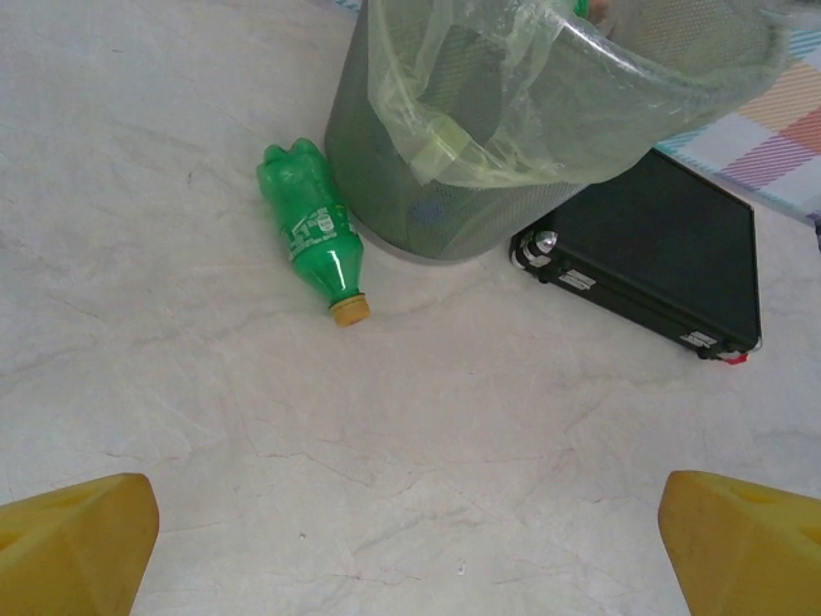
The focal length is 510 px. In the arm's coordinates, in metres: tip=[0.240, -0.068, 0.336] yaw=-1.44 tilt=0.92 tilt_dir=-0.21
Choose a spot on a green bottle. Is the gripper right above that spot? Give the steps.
Green bottle: pixel (312, 227)
Where the gripper would land: (229, 512)
Gap right in the picture ≈ 0.031 m
Gap up in the picture ≈ 0.209 m
Picture right, in the arm's axes = (cos(yaw), sin(yaw)) = (cos(-1.44), sin(-1.44)) = (0.130, -0.991)
Picture up, in the arm's axes = (-sin(yaw), cos(yaw)) = (0.991, 0.130)
Move = gap right × picture right + gap up × picture up = 0.031 × (0.130, -0.991) + 0.209 × (0.991, 0.130) = (0.211, -0.004) m
New position = tip + move = (0.240, -0.068) + (0.211, -0.004) = (0.451, -0.072) m
Length of the move = √(0.211² + (-0.004)²) = 0.211 m
Lined up (within 0.02 m)? 0.211 ≥ 0.02, so no
